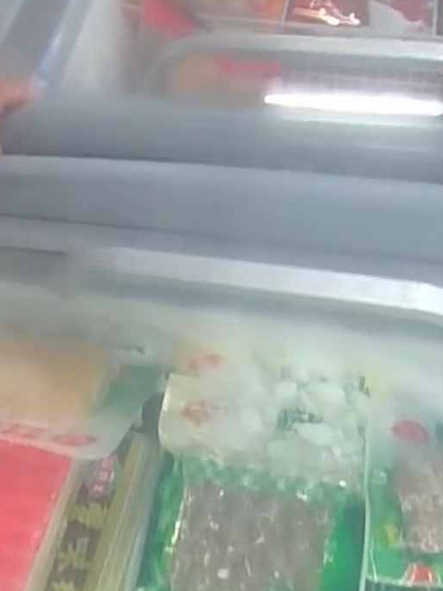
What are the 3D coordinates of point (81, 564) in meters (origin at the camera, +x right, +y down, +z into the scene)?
(-0.105, 0.204, 0.486)

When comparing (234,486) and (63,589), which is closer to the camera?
(63,589)

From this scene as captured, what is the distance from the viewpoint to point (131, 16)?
94.3 centimetres

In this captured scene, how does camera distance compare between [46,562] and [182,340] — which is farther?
[182,340]

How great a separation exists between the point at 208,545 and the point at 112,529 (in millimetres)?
89

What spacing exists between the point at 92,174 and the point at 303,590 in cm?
37.9

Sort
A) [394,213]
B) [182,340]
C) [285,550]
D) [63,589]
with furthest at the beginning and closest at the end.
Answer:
1. [182,340]
2. [285,550]
3. [63,589]
4. [394,213]

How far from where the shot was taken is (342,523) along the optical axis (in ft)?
1.73

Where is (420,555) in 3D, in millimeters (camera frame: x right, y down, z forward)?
(158, 208, 487)

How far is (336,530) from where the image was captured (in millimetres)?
527

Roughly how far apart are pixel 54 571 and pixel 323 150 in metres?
0.37

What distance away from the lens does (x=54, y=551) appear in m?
0.49

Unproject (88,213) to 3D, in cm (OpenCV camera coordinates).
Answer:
(-10.1, -6.3, 50.5)

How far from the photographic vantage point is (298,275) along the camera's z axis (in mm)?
410

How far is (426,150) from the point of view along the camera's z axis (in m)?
0.45

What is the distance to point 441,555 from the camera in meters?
0.48

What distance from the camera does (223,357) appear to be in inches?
23.04

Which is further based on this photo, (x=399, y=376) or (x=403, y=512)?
(x=399, y=376)

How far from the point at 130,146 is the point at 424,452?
0.35 meters

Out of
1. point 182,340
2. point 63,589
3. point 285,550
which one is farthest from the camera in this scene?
point 182,340

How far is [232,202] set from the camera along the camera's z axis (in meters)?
0.46

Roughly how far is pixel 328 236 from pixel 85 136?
8.41 inches

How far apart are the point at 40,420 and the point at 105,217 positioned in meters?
0.17
